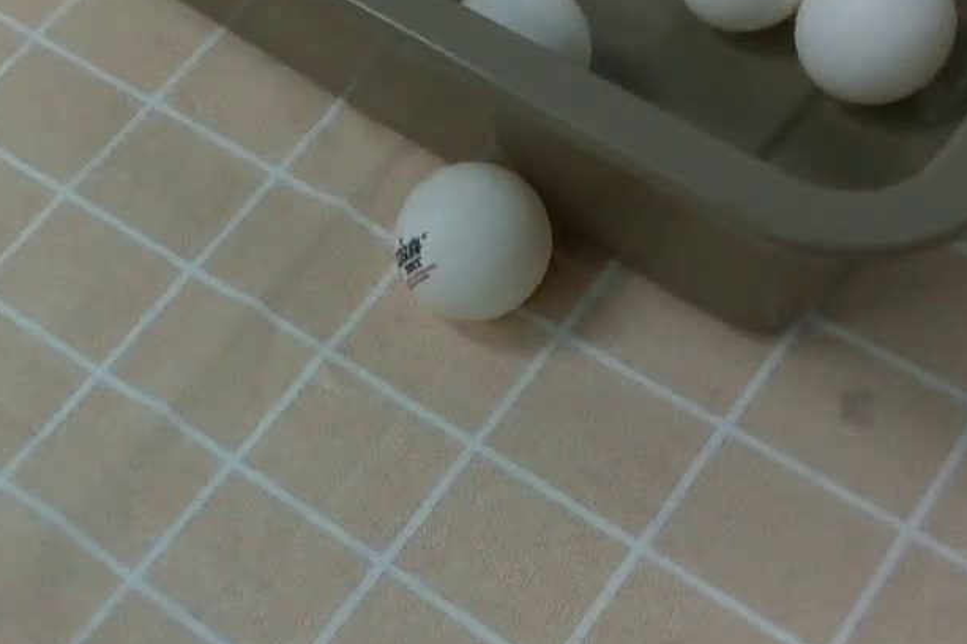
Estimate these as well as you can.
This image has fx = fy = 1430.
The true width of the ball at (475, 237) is 1.5 inches.
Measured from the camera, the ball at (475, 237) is 13.9 inches away.
